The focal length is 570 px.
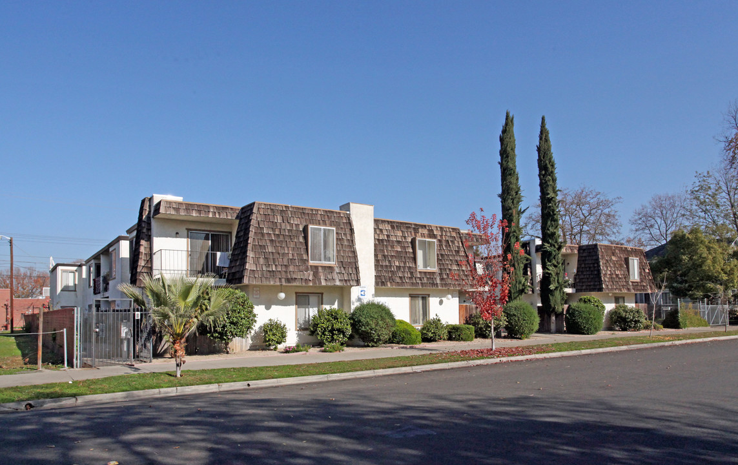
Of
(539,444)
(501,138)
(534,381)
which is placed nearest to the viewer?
(539,444)

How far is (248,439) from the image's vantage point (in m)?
7.48

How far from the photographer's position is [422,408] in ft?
31.8

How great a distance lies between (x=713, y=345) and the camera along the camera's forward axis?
22859 millimetres

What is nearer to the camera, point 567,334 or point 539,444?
point 539,444

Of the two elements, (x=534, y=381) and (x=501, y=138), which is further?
(x=501, y=138)

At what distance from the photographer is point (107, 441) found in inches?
295

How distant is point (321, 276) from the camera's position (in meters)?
22.4

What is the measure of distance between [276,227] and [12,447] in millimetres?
15211

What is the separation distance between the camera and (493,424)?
8.25 meters

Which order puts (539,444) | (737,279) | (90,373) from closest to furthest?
(539,444), (90,373), (737,279)

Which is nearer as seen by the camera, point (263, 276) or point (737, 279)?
point (263, 276)

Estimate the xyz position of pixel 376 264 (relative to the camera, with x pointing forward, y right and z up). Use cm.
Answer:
(2498, 34, -141)

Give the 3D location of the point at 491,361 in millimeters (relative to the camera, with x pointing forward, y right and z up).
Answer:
(18000, 3891, -4085)

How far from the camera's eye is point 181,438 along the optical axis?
7.57 metres

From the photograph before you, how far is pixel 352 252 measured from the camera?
2369cm

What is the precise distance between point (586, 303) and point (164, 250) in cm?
2285

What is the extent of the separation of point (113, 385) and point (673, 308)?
3674 centimetres

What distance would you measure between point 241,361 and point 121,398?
614 centimetres

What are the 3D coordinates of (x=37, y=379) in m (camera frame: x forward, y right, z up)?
(14.41, -8.42, -3.73)

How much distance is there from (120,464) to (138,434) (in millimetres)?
1497

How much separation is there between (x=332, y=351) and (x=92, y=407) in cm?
1100

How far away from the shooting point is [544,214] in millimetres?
32156
